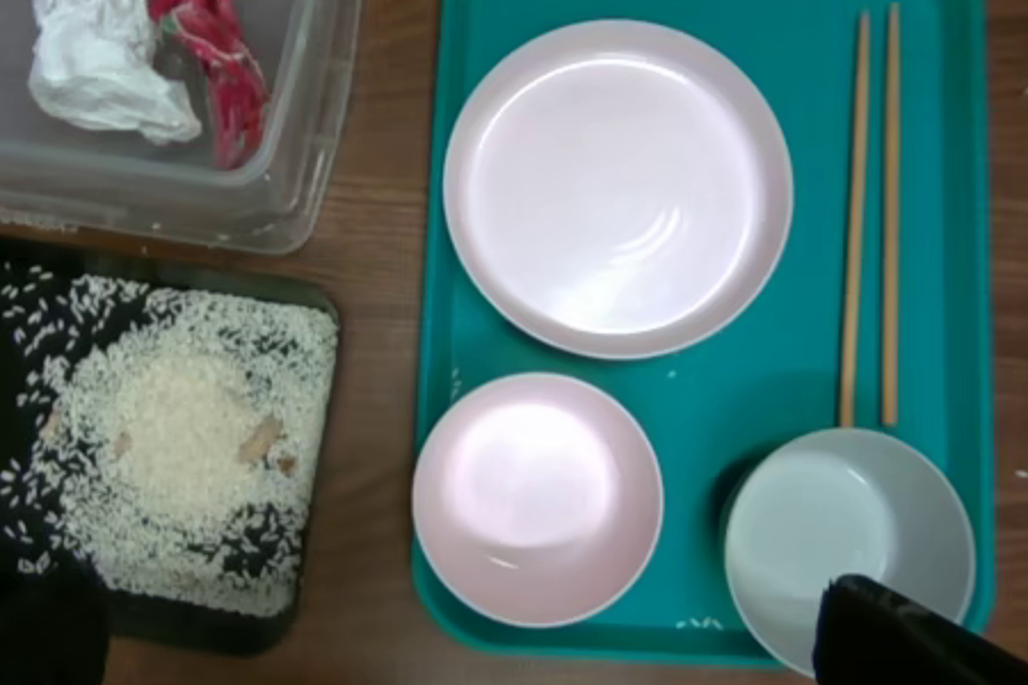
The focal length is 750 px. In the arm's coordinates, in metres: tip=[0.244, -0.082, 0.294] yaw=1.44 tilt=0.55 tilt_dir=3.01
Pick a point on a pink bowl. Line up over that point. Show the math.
Pink bowl: at (537, 496)
Spot straight below the gripper: (461, 459)
Error right in the image ~ 0.041 m
Error up in the image ~ -0.020 m
Image right, in the arm's axes = (cos(yaw), sin(yaw)) = (cos(1.44), sin(1.44)) = (0.130, 0.991)
Image up, in the arm's axes = (-sin(yaw), cos(yaw)) = (-0.991, 0.130)
Move = error right * image right + error up * image up = 0.041 * (0.130, 0.991) + (-0.020) * (-0.991, 0.130) = (0.025, 0.038) m
Target = tip + move = (0.244, -0.082) + (0.025, 0.038) = (0.269, -0.044) m
Distance to move = sqrt(0.025**2 + 0.038**2) = 0.045 m
Lined up already (within 0.02 m)? 0.045 >= 0.02, so no
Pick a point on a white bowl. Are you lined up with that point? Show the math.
White bowl: at (850, 551)
Spot straight below the gripper: (461, 459)
Error right in the image ~ 0.208 m
Error up in the image ~ -0.047 m
Image right, in the arm's axes = (cos(yaw), sin(yaw)) = (cos(1.44), sin(1.44)) = (0.130, 0.991)
Image up, in the arm's axes = (-sin(yaw), cos(yaw)) = (-0.991, 0.130)
Move = error right * image right + error up * image up = 0.208 * (0.130, 0.991) + (-0.047) * (-0.991, 0.130) = (0.074, 0.200) m
Target = tip + move = (0.244, -0.082) + (0.074, 0.200) = (0.318, 0.118) m
Distance to move = sqrt(0.074**2 + 0.200**2) = 0.213 m
Lined up (within 0.02 m)? 0.213 >= 0.02, so no
